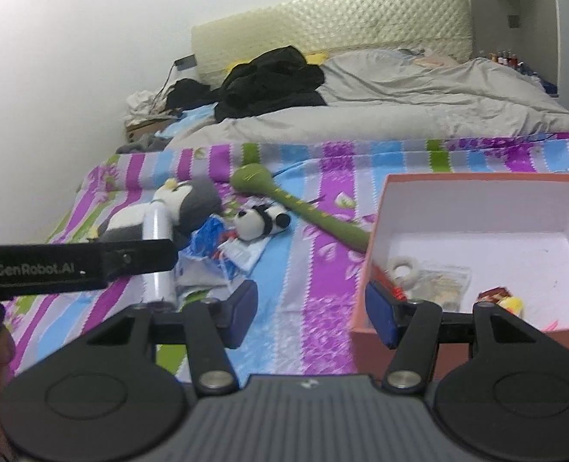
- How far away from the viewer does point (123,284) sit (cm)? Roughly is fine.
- 59 centimeters.
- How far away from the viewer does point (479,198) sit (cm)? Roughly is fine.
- 44 centimeters.
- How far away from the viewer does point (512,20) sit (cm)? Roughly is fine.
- 135 centimeters.
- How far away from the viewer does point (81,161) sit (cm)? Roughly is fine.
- 147 centimeters.
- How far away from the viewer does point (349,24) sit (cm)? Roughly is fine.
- 162 centimeters.
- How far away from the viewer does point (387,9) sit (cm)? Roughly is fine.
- 151 centimeters.
